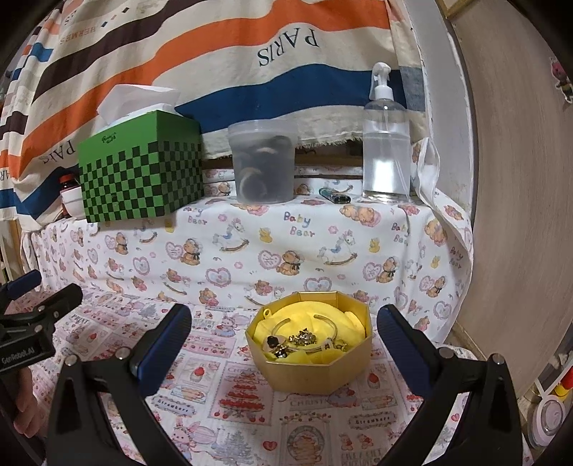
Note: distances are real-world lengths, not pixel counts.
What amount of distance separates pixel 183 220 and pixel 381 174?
0.27 m

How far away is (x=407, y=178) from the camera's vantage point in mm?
256

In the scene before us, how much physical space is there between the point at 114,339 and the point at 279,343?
0.22 meters

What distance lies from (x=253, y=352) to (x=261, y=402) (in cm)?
5.0

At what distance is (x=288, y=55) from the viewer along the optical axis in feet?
0.73

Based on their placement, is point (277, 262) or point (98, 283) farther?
point (98, 283)

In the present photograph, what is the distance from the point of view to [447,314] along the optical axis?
0.26 metres

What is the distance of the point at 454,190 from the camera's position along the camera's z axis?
0.26 metres

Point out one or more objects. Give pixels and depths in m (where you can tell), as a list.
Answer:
- gold box (309, 362): 0.156 m
- silver bangle (308, 324)

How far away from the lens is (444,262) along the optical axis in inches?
9.88

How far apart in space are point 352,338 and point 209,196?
0.925 ft

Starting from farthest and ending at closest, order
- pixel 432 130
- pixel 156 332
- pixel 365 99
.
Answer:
1. pixel 432 130
2. pixel 365 99
3. pixel 156 332

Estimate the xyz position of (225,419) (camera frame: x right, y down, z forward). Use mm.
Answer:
(-49, 147, 133)

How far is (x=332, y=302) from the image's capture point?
25.0 cm

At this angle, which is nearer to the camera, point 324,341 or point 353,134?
point 324,341

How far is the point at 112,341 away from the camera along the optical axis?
19.4cm

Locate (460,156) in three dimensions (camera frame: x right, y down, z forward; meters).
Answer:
(0.264, -0.128, 0.232)

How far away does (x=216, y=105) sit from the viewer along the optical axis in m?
0.28
